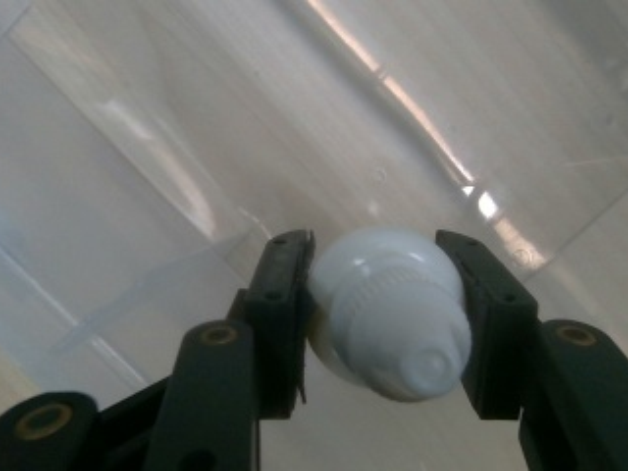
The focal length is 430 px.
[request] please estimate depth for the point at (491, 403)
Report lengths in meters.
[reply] 0.076m, roughly.
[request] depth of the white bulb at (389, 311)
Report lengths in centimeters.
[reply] About 7.2cm from the camera.
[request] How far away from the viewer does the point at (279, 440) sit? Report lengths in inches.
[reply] 7.3in or so.
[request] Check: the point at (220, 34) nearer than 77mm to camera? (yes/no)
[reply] no
